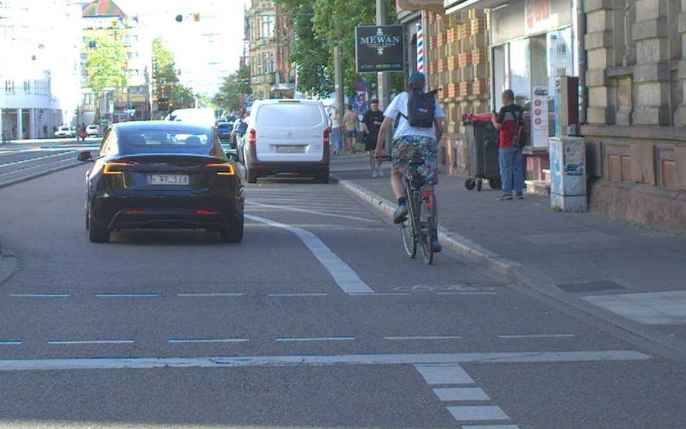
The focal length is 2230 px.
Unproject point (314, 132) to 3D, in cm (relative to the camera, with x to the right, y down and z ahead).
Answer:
(-63, -180, 4969)

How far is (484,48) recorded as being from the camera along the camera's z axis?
4739 centimetres

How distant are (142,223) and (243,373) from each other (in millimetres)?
13458

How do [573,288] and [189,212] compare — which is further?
[189,212]

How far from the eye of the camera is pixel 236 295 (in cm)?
1815

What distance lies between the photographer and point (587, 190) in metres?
30.6

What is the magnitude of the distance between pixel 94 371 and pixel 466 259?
10674 mm

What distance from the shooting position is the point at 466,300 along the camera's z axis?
17.5 m

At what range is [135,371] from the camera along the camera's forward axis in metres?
12.4

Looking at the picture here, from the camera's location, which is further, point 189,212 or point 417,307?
point 189,212

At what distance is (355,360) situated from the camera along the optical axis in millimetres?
12922

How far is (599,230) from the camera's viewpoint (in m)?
25.4

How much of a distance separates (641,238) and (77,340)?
35.0 ft

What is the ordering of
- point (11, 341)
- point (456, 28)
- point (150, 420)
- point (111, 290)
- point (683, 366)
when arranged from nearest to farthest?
point (150, 420) → point (683, 366) → point (11, 341) → point (111, 290) → point (456, 28)

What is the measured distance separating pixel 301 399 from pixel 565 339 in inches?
131

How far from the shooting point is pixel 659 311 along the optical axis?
1609 cm

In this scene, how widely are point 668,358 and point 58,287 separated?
703cm

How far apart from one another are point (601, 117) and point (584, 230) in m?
6.41

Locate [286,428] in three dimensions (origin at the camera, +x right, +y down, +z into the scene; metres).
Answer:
(-0.26, 0.97, 10.24)

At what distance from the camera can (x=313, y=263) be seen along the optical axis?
22.1 metres

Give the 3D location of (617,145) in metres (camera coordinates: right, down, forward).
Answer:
(3.72, -0.93, 30.36)

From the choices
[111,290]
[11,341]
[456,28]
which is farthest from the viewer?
[456,28]

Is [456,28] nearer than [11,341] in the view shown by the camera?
No
